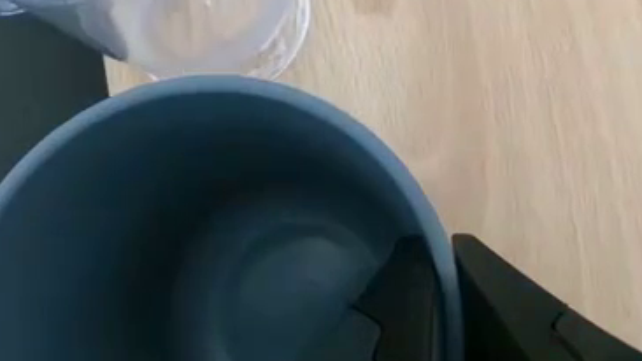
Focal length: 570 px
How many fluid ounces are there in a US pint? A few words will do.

16 US fluid ounces

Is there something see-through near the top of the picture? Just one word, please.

Yes

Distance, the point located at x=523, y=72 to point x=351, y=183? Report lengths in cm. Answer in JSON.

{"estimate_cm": 8.6}

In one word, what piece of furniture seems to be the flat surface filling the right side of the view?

Table

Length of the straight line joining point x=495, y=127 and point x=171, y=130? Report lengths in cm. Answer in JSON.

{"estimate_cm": 10.8}

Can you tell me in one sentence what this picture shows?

A black gripper is at the rim of a round, empty blue container, with a clear item behind it on a light wood-grain surface.

